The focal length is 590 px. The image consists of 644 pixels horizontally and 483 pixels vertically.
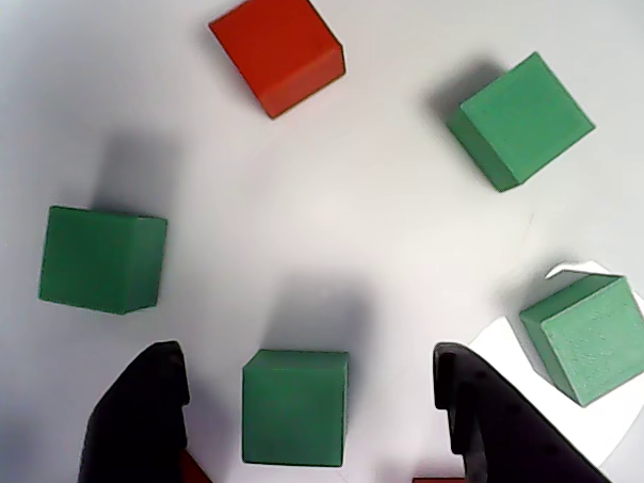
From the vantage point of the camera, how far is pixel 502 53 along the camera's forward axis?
0.435 ft

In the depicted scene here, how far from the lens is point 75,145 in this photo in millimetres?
135

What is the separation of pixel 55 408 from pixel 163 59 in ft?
0.31

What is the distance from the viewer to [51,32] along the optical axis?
13.9 centimetres

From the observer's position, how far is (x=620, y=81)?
0.13 m

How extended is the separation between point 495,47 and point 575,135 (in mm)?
35

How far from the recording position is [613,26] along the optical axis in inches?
5.22

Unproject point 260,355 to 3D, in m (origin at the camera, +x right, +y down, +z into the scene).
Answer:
(-0.013, 0.024, 0.122)

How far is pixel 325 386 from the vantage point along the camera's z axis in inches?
4.25

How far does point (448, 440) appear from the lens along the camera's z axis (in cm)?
12.5

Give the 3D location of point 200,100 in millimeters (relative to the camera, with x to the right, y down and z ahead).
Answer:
(-29, -34, 135)

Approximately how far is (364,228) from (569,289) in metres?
0.05

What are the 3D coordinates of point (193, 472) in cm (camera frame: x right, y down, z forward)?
(-3.1, 5.3, 12.3)

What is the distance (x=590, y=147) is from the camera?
13.0 cm

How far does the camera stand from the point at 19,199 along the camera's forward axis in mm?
135

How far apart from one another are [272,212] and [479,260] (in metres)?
0.05

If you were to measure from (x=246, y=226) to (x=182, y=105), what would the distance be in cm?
3.4

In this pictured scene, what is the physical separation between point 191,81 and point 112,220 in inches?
1.64
